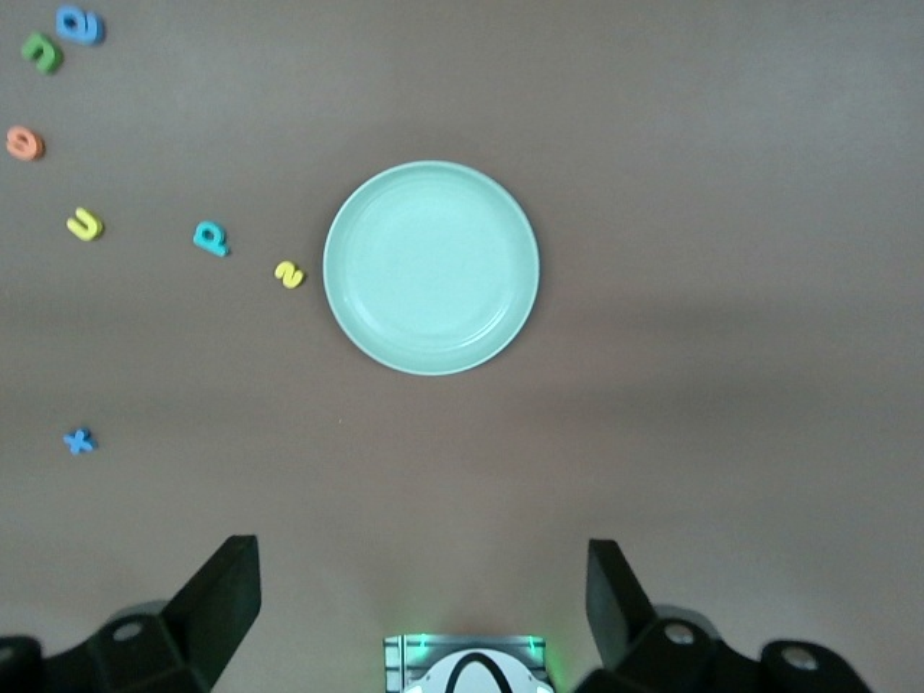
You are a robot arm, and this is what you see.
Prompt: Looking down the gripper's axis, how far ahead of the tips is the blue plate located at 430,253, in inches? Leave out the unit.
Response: 14.9

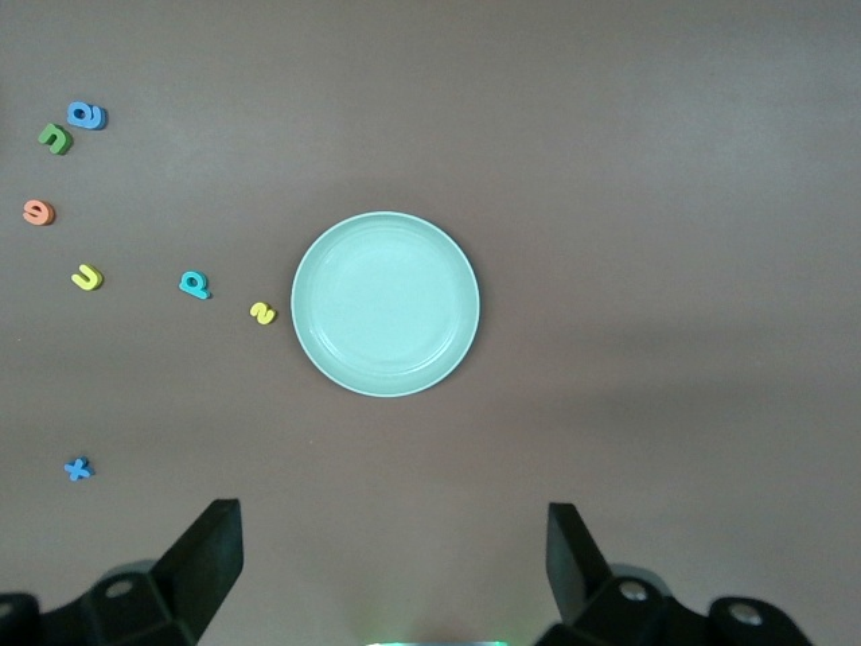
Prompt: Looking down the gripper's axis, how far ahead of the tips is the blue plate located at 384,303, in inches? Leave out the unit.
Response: 16.2

